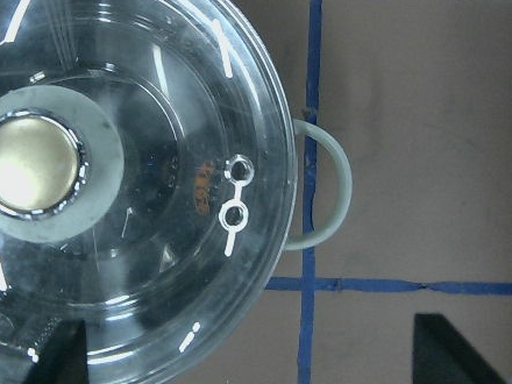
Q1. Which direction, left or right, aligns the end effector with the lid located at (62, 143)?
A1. left

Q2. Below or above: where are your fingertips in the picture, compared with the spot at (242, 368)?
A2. above

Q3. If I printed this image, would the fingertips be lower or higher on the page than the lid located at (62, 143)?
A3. lower

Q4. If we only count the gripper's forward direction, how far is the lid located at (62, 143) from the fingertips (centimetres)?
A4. 6.0

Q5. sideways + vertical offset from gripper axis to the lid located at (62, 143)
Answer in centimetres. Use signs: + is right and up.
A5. -6.9, 4.7

